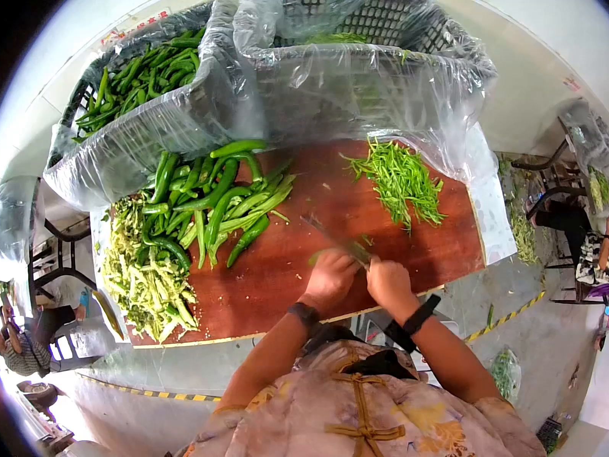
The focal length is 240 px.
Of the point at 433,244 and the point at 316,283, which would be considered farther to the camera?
the point at 433,244

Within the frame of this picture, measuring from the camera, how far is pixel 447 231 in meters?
0.492

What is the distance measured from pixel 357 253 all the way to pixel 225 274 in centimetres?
28.7

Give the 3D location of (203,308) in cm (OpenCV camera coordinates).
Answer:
(-22.9, 17.2, 46.4)

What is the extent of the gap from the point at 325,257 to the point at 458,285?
113.0cm

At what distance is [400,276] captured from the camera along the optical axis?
1.211 ft

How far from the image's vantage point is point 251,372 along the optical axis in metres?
0.287

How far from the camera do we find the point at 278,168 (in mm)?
512

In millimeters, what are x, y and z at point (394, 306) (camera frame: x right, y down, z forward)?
(148, 130, 355)

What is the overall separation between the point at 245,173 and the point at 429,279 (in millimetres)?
488

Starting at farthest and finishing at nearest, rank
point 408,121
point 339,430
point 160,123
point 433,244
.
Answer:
point 433,244 → point 408,121 → point 160,123 → point 339,430

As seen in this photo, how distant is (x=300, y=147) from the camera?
1.695 ft

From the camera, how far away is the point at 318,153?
1.698ft

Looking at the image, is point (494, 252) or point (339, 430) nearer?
point (339, 430)

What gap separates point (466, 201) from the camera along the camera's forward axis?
0.514 meters

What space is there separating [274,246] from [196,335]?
0.277 m

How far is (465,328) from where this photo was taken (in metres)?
1.120

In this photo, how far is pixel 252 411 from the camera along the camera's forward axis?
0.597 feet

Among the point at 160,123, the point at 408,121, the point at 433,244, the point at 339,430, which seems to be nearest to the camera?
the point at 339,430

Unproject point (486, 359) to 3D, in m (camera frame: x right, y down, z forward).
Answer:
(1.272, 0.936, 1.091)

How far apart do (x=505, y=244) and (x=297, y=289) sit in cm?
61.3

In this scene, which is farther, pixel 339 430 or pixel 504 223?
pixel 504 223

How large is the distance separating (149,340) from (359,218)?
588mm
